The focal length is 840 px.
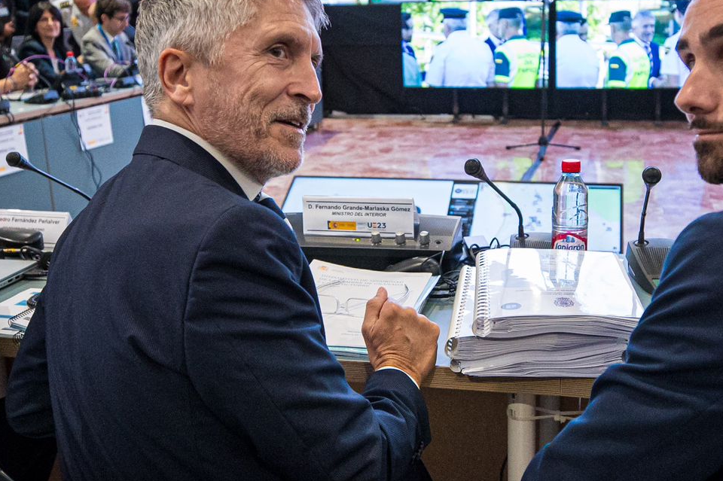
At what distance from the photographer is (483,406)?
194 cm

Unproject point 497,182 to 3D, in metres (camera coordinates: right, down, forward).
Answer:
(0.32, -0.14, 1.97)

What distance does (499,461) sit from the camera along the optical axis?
6.45 ft

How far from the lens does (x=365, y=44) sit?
25.1ft

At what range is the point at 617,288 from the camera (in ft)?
4.54

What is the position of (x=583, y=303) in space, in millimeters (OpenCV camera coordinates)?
(350, 99, 1304)

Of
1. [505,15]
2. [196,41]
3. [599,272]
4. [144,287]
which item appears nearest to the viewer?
[144,287]

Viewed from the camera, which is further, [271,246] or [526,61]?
[526,61]

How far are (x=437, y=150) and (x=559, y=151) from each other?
0.97 m

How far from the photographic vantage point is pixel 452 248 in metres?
1.77

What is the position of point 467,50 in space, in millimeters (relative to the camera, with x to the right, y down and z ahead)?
(957, -1715, 7424)

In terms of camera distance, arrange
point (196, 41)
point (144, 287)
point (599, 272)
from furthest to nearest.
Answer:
1. point (599, 272)
2. point (196, 41)
3. point (144, 287)

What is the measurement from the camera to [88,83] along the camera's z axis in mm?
5315

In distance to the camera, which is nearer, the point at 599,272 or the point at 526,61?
the point at 599,272

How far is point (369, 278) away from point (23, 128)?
3118 mm

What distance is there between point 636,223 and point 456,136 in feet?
9.47

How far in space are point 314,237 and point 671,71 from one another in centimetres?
614

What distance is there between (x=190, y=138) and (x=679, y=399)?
664 mm

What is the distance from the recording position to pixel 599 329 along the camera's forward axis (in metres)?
1.25

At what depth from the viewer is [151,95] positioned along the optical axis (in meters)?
1.16

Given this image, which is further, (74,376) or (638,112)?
(638,112)

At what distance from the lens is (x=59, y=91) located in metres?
4.94

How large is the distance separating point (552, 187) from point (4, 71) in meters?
5.86
